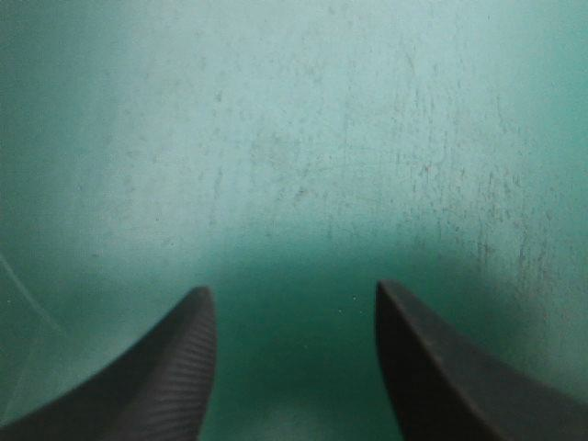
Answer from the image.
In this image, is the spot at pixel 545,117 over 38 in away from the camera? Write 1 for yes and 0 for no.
0
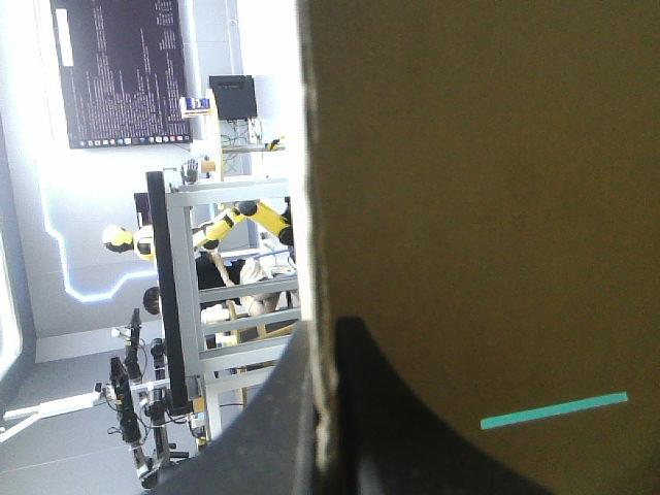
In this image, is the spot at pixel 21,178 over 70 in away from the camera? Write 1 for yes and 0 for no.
1
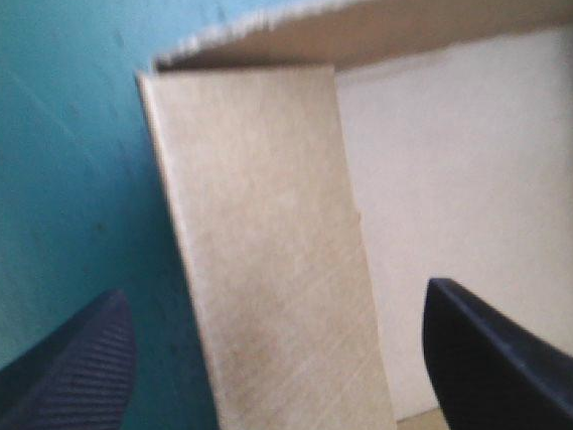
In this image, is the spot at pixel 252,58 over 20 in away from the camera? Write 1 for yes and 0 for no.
0
